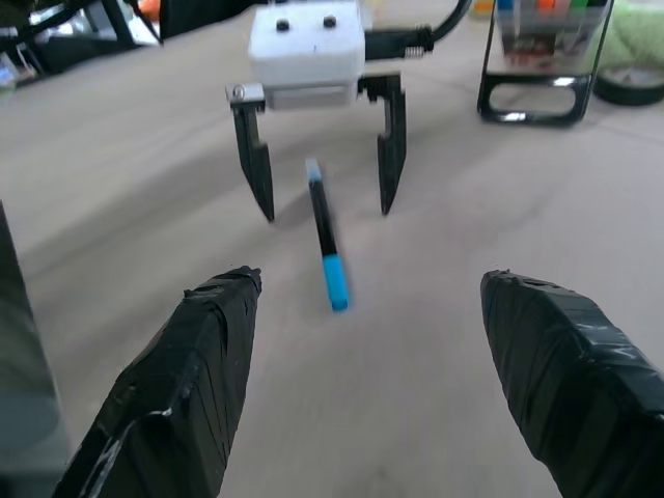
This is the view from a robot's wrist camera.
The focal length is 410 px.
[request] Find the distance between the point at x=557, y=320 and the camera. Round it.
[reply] Approximately 7 centimeters.
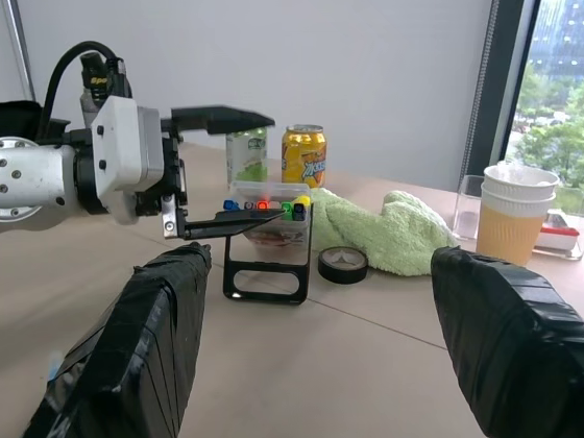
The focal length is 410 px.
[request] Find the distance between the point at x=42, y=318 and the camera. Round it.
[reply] Approximately 33 centimeters.
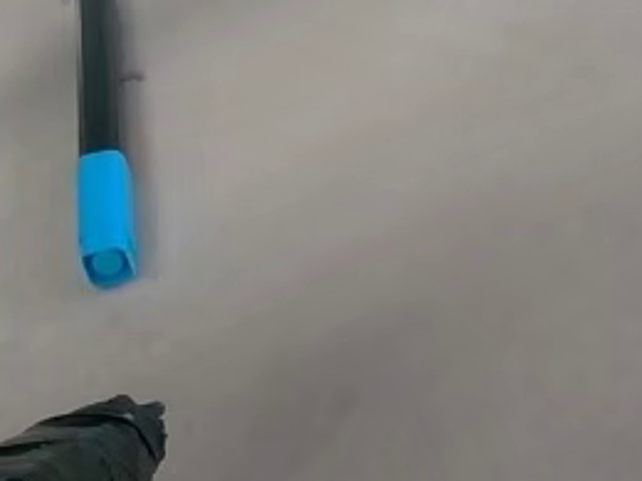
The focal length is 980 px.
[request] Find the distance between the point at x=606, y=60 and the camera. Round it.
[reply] Approximately 21 centimeters.
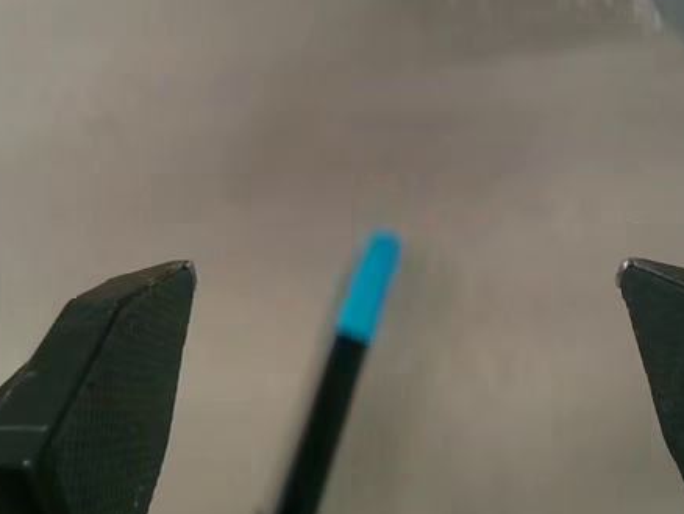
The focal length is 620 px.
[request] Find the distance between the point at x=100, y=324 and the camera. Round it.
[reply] Approximately 7 centimeters.
